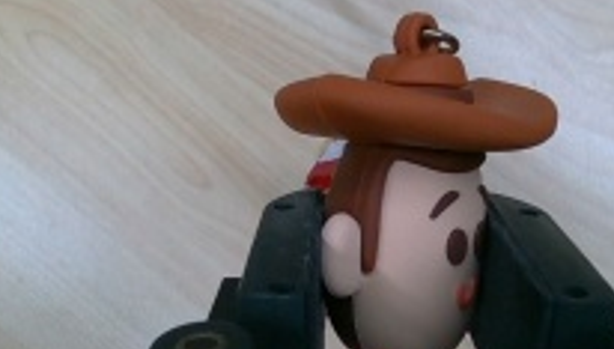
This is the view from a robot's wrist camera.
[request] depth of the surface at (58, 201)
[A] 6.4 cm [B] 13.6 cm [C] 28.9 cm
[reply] C
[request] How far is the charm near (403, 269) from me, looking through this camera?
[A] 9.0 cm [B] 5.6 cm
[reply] A
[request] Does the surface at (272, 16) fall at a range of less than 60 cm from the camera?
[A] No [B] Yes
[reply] B
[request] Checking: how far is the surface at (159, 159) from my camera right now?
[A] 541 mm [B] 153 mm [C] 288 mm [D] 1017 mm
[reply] C
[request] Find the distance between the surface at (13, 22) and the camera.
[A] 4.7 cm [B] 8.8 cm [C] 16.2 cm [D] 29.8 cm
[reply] D
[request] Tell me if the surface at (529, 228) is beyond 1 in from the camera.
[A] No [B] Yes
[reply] B
